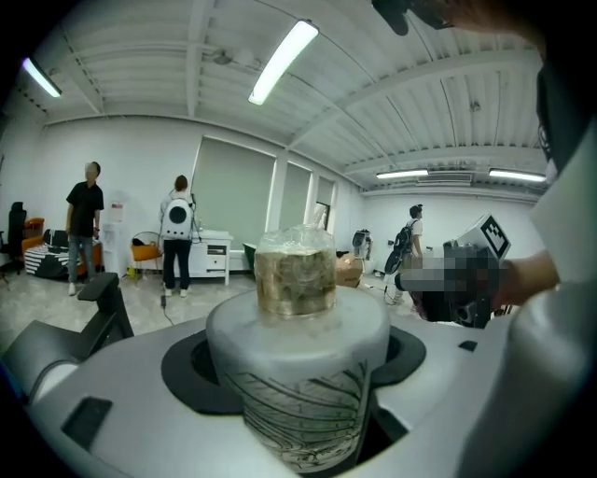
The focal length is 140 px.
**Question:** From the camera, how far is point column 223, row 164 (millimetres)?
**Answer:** Approximately 2360mm.

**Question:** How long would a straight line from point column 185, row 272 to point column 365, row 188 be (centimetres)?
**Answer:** ~502.8cm

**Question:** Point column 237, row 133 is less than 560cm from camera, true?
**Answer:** Yep

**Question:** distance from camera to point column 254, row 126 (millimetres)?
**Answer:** Depth: 2185mm.

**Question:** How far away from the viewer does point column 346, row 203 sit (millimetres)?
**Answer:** Roughly 4168mm.

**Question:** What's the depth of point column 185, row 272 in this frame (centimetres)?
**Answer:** It's about 152.0cm away.

